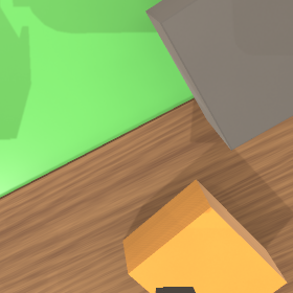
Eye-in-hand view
1. distance camera the block at (202, 256)
(in m)
0.195 m
2. Find the distance between point (141, 257) and the camera. (in m)
0.195 m
3. Give me the depth of point (24, 250). (in m)
0.213 m
4. Next: point (87, 286) or point (86, 89), which is closer to the camera?
point (86, 89)
